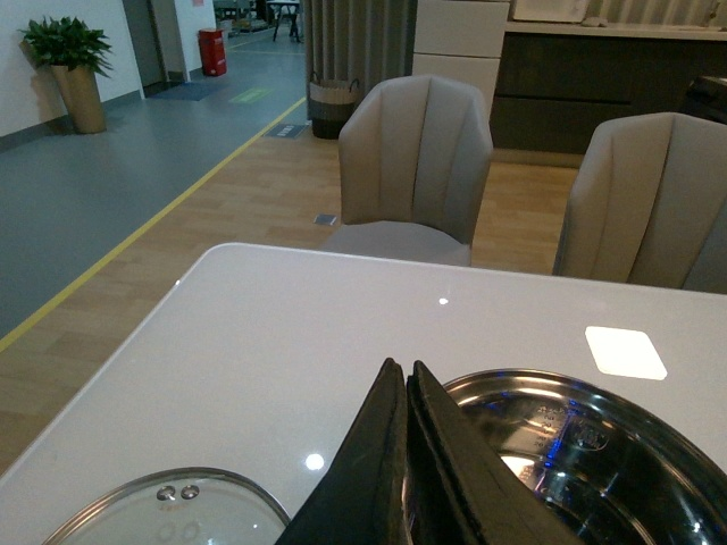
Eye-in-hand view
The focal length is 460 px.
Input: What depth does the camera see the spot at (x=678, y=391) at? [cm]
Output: Roughly 55.1 cm
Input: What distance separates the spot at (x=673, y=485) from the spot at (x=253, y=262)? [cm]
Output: Roughly 66.7 cm
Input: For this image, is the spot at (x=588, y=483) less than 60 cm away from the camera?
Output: Yes
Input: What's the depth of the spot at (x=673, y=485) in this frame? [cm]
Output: Roughly 31.0 cm
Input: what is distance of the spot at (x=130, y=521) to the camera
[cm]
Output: Roughly 40.1 cm
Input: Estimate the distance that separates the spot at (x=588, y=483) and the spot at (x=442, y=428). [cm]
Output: Roughly 35.0 cm
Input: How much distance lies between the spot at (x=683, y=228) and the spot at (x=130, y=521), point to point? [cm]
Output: Roughly 116.3 cm
